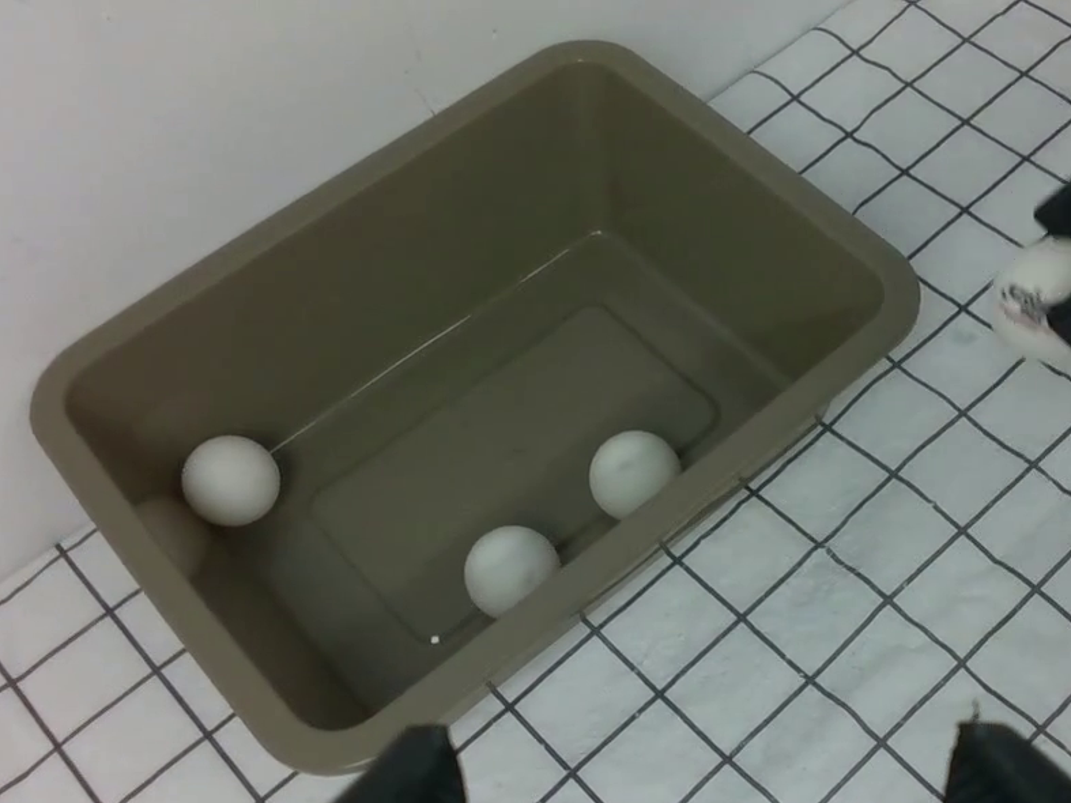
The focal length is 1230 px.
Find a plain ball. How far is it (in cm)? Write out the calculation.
Pixel: (227, 470)
Opposite edges: (230, 436), (230, 526)
Span in the image = 526 − 436 = 90 px
Physical span ≈ 4.0 cm
Distance from the camera = focal length × physical span ÷ span in the image = 1230 × 4.0 ÷ 90 = 54.7 cm
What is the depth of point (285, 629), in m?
0.516
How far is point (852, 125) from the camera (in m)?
0.666
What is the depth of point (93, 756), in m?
0.508
